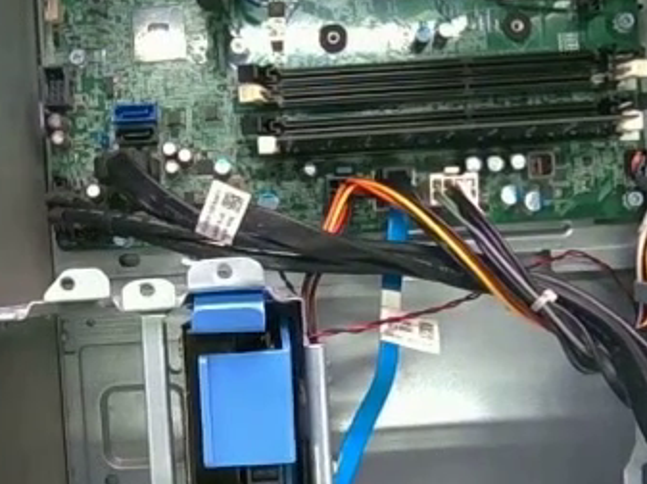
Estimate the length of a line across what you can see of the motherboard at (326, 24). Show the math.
Real size ≈ 24.3 cm
Endpoints: (41, 24), (638, 24)
Apparent size = 638 - 41 = 597 px
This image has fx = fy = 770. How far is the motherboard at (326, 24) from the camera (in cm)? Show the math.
Distance from the camera = focal length · real size / apparent size = 770 · 24.3 / 597 = 31.3 cm
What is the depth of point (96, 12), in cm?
31.0
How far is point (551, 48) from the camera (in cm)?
30.8
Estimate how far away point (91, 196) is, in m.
0.306
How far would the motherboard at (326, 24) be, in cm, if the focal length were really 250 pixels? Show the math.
Distance from the camera = focal length · real size / apparent size = 250 · 24.3 / 597 = 10.2 cm
